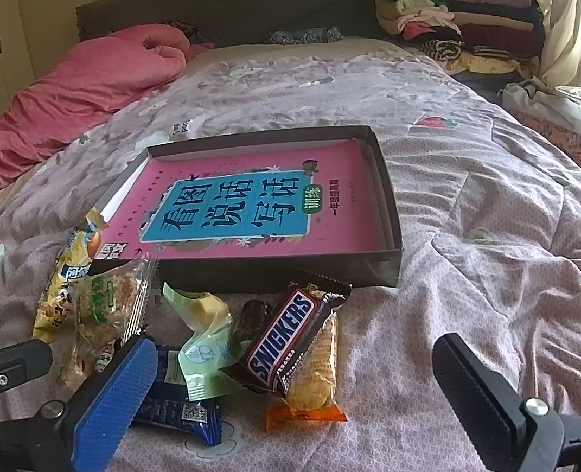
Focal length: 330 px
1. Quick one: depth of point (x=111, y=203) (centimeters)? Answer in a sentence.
The scene depth at point (x=111, y=203) is 34.8 cm.
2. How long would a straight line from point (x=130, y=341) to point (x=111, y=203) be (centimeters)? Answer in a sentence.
The real-world distance between point (x=130, y=341) and point (x=111, y=203) is approximately 30.2 cm.
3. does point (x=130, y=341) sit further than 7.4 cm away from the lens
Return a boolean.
true
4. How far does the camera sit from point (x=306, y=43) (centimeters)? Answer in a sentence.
Point (x=306, y=43) lies at roughly 159.8 cm from the camera.
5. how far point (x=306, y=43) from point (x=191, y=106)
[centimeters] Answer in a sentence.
As the crow flies, point (x=306, y=43) to point (x=191, y=106) is 126.5 cm.
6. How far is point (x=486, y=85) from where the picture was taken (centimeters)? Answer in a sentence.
The camera sees point (x=486, y=85) at a depth of 132.0 cm.
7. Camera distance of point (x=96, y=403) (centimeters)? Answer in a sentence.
From where the picture was taken, point (x=96, y=403) is about 6.6 cm away.
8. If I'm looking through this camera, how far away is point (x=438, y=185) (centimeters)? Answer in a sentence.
The camera sees point (x=438, y=185) at a depth of 32.5 cm.
